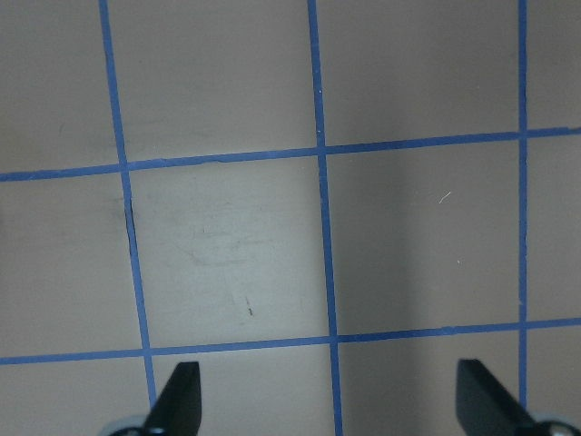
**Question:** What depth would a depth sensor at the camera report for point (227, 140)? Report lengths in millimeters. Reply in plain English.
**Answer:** Along the camera's viewing axis, point (227, 140) is 502 mm out.

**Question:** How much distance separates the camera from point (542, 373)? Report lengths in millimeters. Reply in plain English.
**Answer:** The camera's distance to point (542, 373) comes out to 538 mm.

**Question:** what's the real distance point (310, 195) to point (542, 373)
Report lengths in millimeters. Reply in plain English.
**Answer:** The distance separating point (310, 195) and point (542, 373) is roughly 377 mm.

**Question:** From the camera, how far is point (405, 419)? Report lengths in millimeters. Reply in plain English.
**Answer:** From where the picture was taken, point (405, 419) is about 548 mm away.

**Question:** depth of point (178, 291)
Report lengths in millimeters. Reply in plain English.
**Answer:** The z-distance from the camera to point (178, 291) is 527 mm.

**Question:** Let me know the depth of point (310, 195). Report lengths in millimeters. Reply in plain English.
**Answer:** In camera coordinates, point (310, 195) has a depth of 510 mm.

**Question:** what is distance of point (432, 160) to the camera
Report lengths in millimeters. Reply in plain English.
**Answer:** The picture puts point (432, 160) at a depth of 503 mm.

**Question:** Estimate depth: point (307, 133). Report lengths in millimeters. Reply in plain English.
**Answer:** In this image, the depth of point (307, 133) is roughly 501 mm.

